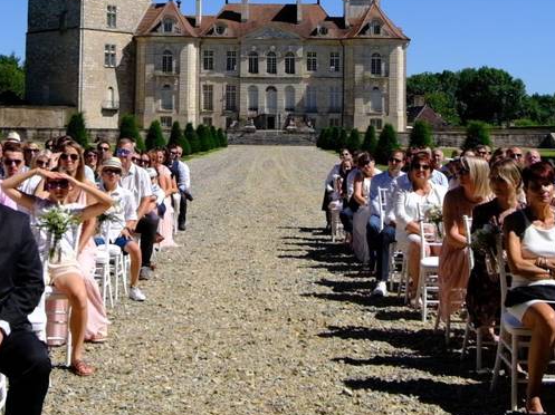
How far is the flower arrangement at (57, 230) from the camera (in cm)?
610.5
